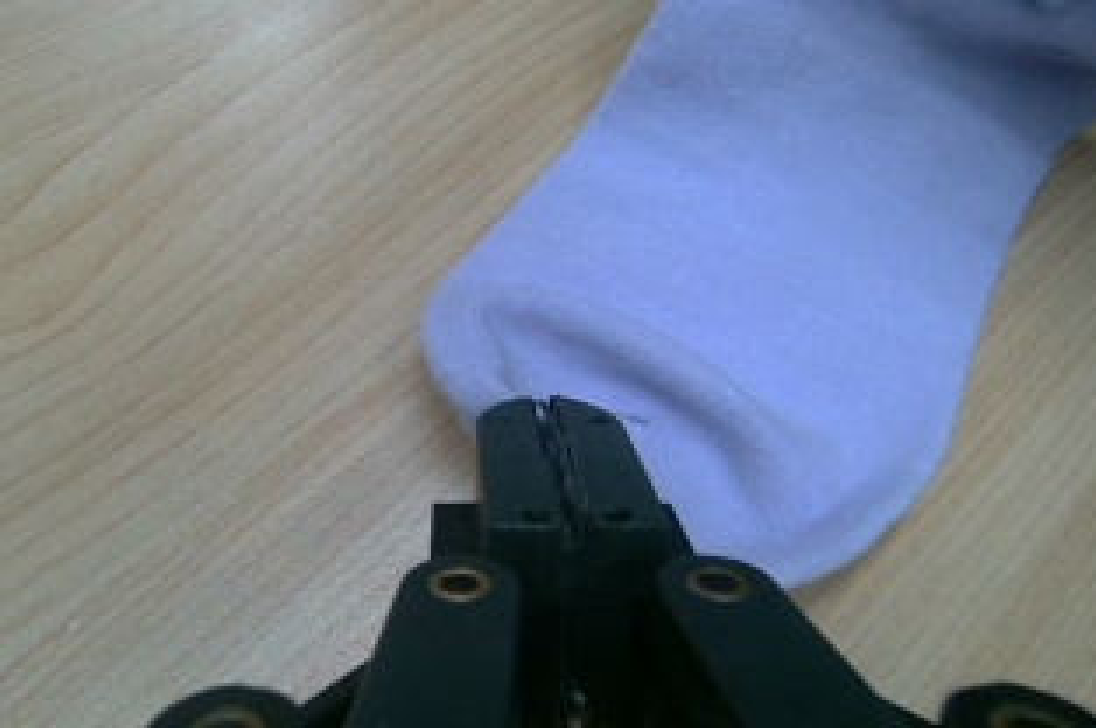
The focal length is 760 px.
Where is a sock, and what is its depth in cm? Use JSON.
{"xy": [726, 285], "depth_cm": 11.9}
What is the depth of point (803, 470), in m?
0.099
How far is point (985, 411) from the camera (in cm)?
12.5
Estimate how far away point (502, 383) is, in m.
0.103
